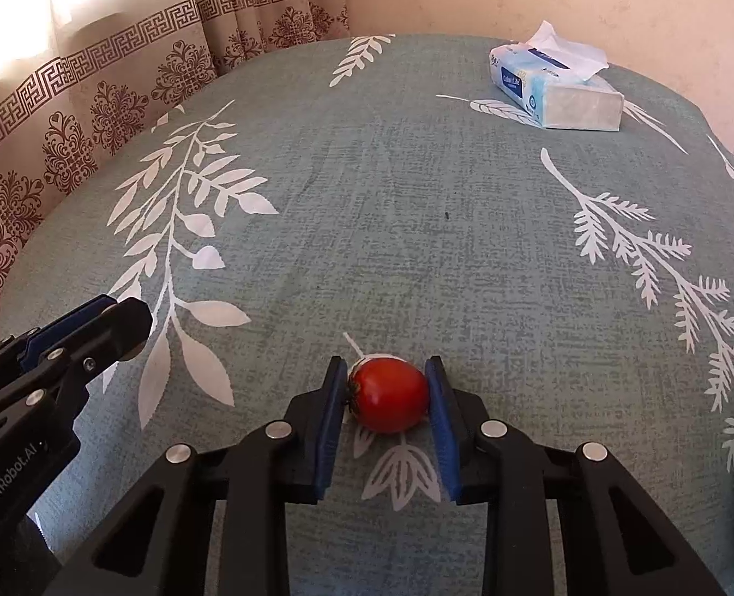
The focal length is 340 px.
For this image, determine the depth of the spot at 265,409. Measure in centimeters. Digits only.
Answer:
12.9
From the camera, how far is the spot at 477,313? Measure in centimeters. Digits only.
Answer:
14.2
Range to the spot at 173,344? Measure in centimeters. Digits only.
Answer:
15.3
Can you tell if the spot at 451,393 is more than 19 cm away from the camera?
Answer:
no
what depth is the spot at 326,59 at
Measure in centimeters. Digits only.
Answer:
37.9
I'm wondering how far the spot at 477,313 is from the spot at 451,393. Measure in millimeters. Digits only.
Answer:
56
